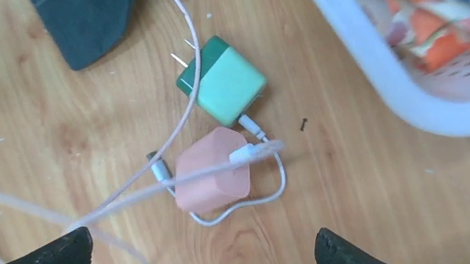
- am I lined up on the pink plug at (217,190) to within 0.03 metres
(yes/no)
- No.
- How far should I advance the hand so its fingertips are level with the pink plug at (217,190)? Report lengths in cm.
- 6.9 centimetres.
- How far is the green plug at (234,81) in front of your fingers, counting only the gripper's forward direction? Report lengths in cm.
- The green plug at (234,81) is 12.6 centimetres ahead.
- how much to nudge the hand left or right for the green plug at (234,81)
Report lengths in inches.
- 0.6 inches to the right, roughly.
